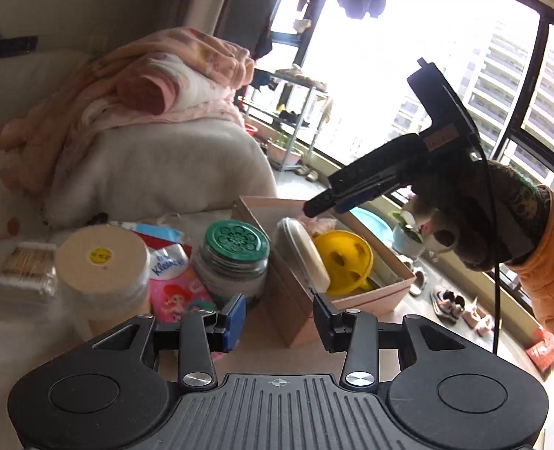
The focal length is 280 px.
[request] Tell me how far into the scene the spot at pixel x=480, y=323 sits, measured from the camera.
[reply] around 127.6 cm
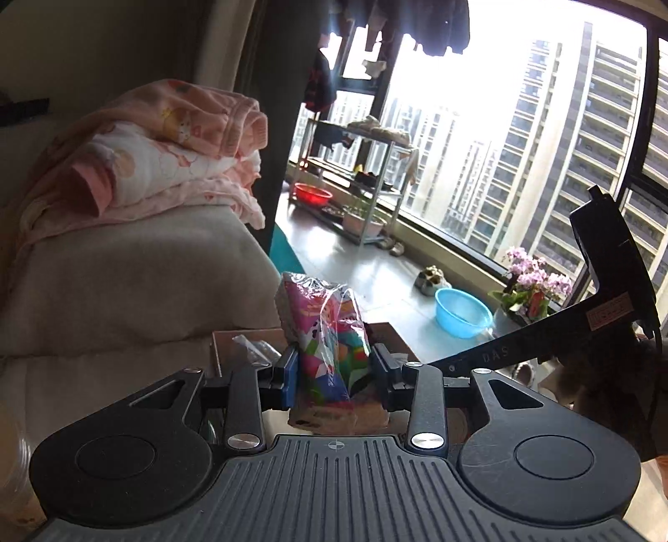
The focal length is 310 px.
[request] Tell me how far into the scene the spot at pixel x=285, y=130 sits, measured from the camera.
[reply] around 85.7 cm
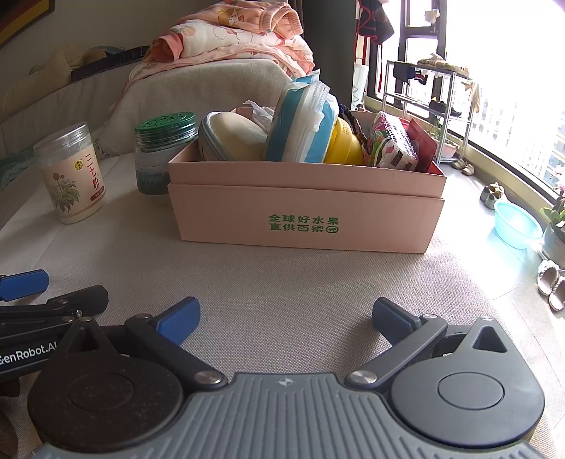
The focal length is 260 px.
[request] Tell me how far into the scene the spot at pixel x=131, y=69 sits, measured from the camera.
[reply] around 72.8 cm
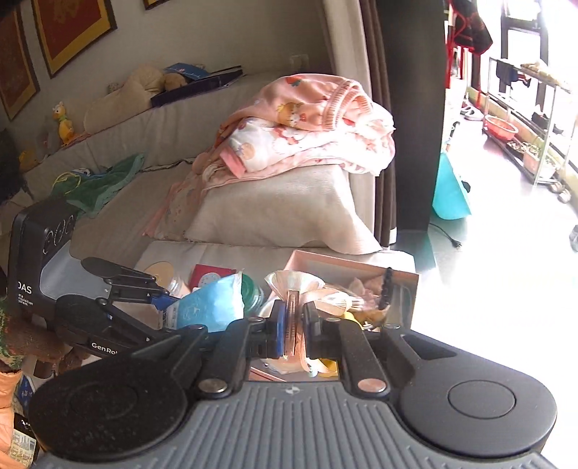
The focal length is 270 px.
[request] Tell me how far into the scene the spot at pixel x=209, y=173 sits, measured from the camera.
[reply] around 49.7 cm
